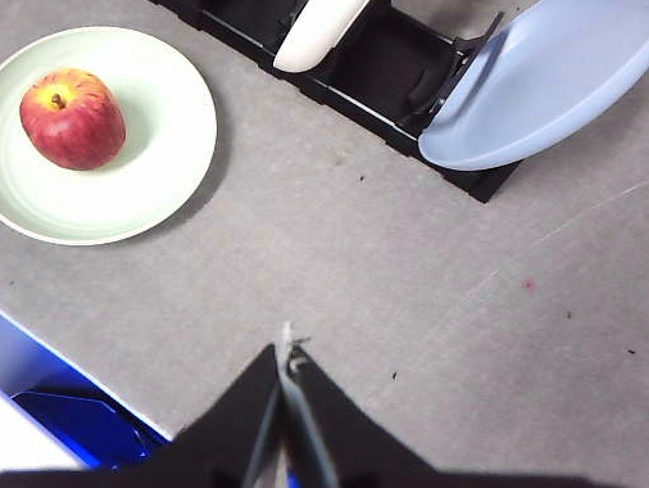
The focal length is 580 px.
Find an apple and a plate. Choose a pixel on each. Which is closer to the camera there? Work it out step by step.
Apple: pixel (71, 113), depth ~ 41.9 cm
Plate: pixel (50, 203), depth ~ 46.4 cm
Depths: 41.9 < 46.4
Closer: apple
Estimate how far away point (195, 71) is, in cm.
49.6
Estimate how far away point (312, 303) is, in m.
0.455
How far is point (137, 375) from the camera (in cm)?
43.0
